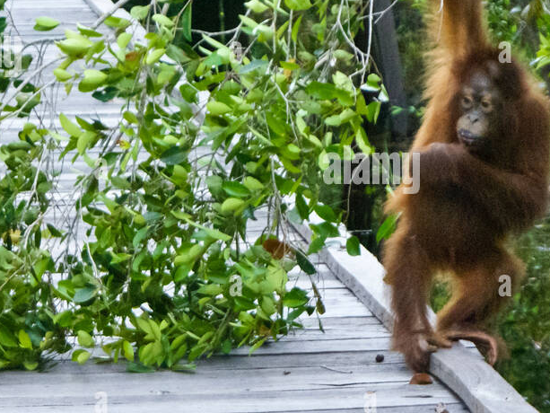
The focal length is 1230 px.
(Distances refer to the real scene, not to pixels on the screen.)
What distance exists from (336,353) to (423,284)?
1.25 feet

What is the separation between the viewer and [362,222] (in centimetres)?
1099

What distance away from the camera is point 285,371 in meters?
3.86

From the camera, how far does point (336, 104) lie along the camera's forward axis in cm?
369

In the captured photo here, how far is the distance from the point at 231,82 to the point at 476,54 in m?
1.43

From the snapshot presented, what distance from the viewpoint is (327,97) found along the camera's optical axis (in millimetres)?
3547

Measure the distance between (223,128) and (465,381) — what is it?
1.03 m

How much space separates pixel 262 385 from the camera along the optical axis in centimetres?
373

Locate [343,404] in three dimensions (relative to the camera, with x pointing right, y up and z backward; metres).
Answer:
(0.20, -0.57, -3.56)

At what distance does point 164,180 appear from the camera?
3.85 meters

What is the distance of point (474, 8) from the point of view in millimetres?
4603

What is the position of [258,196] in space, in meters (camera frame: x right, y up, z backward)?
(-0.05, 0.03, -3.63)

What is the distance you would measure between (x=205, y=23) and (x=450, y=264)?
8.67 metres

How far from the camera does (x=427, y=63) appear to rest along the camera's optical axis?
5136 mm

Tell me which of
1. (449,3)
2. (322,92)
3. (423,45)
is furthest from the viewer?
(423,45)

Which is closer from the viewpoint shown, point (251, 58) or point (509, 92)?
point (251, 58)

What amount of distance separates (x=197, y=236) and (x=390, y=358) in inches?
34.8

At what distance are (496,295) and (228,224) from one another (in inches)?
47.6

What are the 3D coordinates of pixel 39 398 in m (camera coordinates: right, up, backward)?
(-0.68, -0.55, -3.60)

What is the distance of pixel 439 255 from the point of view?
14.4 feet

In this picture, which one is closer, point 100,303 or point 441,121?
point 100,303

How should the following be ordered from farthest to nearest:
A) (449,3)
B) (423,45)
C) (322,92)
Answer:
(423,45), (449,3), (322,92)
